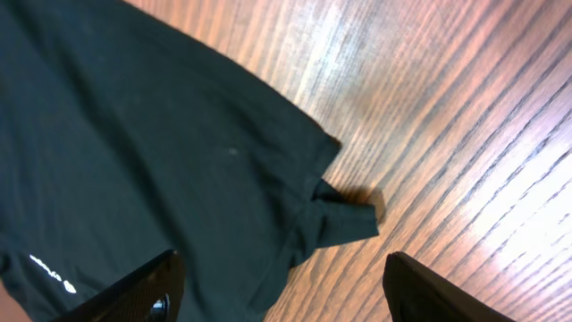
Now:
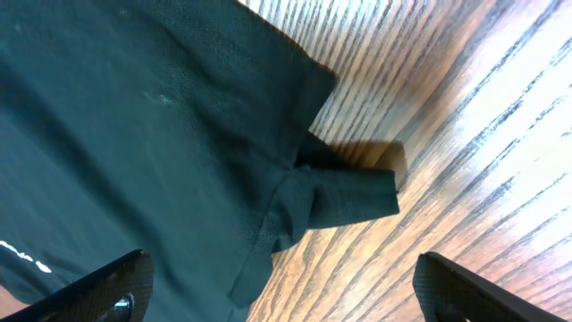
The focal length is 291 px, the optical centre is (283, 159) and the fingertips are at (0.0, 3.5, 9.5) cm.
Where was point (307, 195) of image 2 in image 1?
[318, 221]
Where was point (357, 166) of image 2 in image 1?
[352, 202]
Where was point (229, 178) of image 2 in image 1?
[266, 205]
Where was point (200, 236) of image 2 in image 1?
[231, 255]
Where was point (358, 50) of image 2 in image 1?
[356, 131]
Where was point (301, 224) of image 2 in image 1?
[312, 244]
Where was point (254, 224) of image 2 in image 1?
[279, 240]
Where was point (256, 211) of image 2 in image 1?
[282, 231]
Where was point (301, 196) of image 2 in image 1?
[314, 222]
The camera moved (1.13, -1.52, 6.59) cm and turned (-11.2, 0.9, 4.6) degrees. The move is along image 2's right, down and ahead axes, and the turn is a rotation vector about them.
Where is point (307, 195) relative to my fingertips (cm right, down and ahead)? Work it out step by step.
Same point in image 1: (318, 221)
Lens distortion: small
Without the rotation = (318, 221) rotated by (11.2, -0.9, -4.6) degrees = (315, 160)
Disparity in y = 160 - 195 = -35 px
Pixels from centre = 160 - 159 = 1 px
Depth = (focal length · move down - pixels from centre · move ahead) / disparity = (291 · (-1.52) - 1 · 6.59) / (-35) = (-442.32 - 6.59) / (-35) = -448.91 / (-35) = 12.8 cm
Right of the camera = (x - centre x) · depth / focal length = (307 - 283) · 12.8 / 291 = 1.1 cm
Down from the camera = (y - centre y) · depth / focal length = (195 - 159) · 12.8 / 291 = 1.6 cm
Offset = (right, down, depth) - fingertips = (1.1, 1.6, 12.8) - (0.0, 3.5, 9.5) = (1.1, -1.9, 3.3) cm
Between the fingers? no
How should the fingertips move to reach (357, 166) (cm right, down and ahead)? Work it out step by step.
Same point in image 1: (352, 202)
Lens distortion: small
Without the rotation = (352, 202) rotated by (11.2, -0.9, -4.6) degrees = (348, 139)
Disparity in y = 139 - 166 = -27 px
Pixels from centre = 139 - 159 = -20 px
Depth = (focal length · move down - pixels from centre · move ahead) / disparity = (291 · (-1.52) - (-20) · 6.59) / (-27) = (-442.32 - (-131.8)) / (-27) = -310.52 / (-27) = 11.5 cm
Right of the camera = (x - centre x) · depth / focal length = (357 - 283) · 11.5 / 291 = 2.9 cm
Down from the camera = (y - centre y) · depth / focal length = (166 - 159) · 11.5 / 291 = 0.3 cm
Offset = (right, down, depth) - fingertips = (2.9, 0.3, 11.5) - (0.0, 3.5, 9.5) = (2.9, -3.2, 2.0) cm
Between the fingers? no
